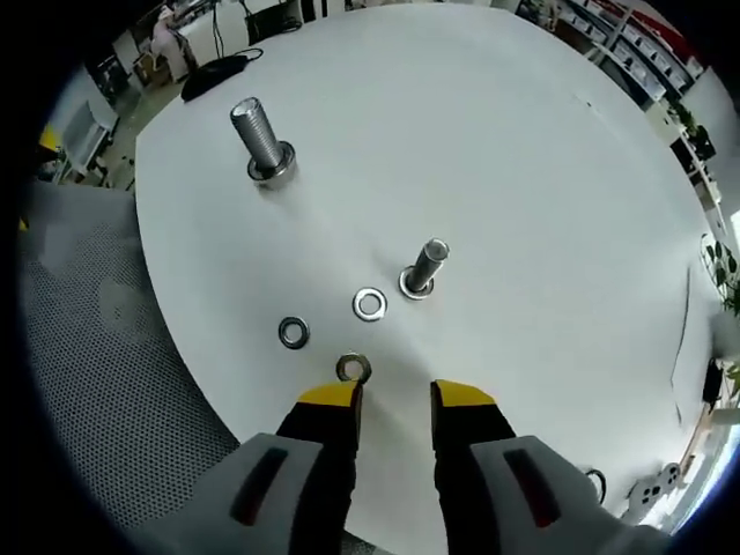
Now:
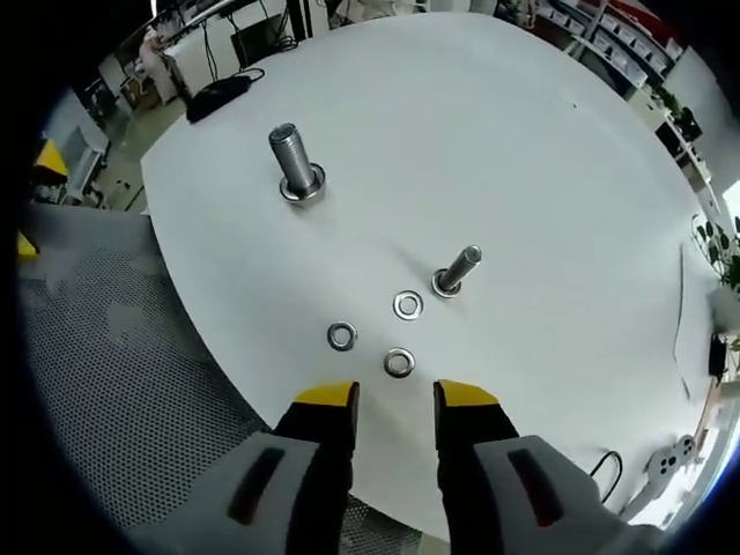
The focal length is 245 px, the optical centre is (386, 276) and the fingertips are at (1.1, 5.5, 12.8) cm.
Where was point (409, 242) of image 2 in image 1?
[380, 232]
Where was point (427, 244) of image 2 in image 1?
[401, 238]
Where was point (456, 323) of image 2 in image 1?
[422, 326]
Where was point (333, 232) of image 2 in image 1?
[301, 219]
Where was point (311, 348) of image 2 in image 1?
[263, 343]
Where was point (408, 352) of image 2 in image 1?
[363, 357]
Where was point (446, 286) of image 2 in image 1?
[415, 286]
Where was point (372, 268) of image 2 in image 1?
[335, 260]
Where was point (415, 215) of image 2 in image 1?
[390, 204]
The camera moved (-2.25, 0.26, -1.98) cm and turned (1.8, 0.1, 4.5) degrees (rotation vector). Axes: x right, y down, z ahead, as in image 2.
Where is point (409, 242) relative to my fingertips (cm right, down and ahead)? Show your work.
In image 1: (380, 232)
Lens distortion: small
Without the rotation = (380, 232) rotated by (-1.8, -0.1, -4.5) degrees = (376, 241)
Parallax in x = 376 − 409 = -33 px
Pixels from centre = 376 − 386 = -10 px
Depth = (focal length × move right − pixels from centre × move ahead) ÷ parallax = (245 × (-2.25) − (-10) × (-1.98)) ÷ (-33) = (-551.25 − 19.8) ÷ (-33) = -571.05 ÷ (-33) = 17.3 cm
Right of the camera = (x − centre x) × depth ÷ focal length = (409 − 386) × 17.3 ÷ 245 = 1.6 cm
Down from the camera = (y − centre y) × depth ÷ focal length = (242 − 276) × 17.3 ÷ 245 = -2.4 cm
Offset = (right, down, depth) − fingertips = (1.6, -2.4, 17.3) − (1.1, 5.5, 12.8) = (0.5, -7.9, 4.5) cm
Is that point where the fingertips would close? no
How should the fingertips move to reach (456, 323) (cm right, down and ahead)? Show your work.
In image 1: (422, 326)
Lens distortion: small
Without the rotation = (422, 326) rotated by (-1.8, -0.1, -4.5) degrees = (426, 331)
Parallax in x = 426 − 456 = -30 px
Pixels from centre = 426 − 386 = 40 px
Depth = (focal length × move right − pixels from centre × move ahead) ÷ parallax = (245 × (-2.25) − 40 × (-1.98)) ÷ (-30) = (-551.25 − (-79.2)) ÷ (-30) = -472.05 ÷ (-30) = 15.7 cm
Right of the camera ≈ 4.7 cm
Down from the camera ≈ 3.1 cm
Offset = (right, down, depth) − fingertips = (4.7, 3.1, 15.7) − (1.1, 5.5, 12.8) = (3.6, -2.4, 2.9) cm
Is that point where the fingertips would close? no
